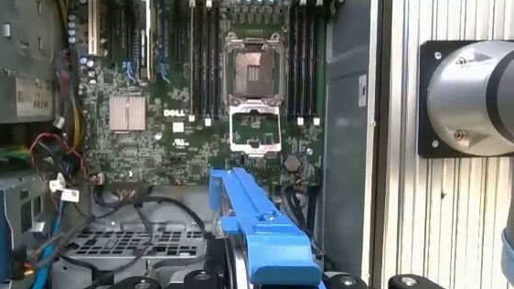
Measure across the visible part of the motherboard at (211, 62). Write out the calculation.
True span ≈ 30.8 cm
Edges: (77, 62), (323, 62)
Span in the image = 323 - 77 = 246 px
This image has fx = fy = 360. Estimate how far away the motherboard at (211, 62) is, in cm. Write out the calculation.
Distance = focal length · true span / span in the image = 360 · 30.8 / 246 = 45.1 cm
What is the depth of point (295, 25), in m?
0.451
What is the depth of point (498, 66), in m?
0.393
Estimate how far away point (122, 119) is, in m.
0.446
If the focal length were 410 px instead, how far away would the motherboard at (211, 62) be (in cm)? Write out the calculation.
Distance = focal length · true span / span in the image = 410 · 30.8 / 246 = 51.3 cm
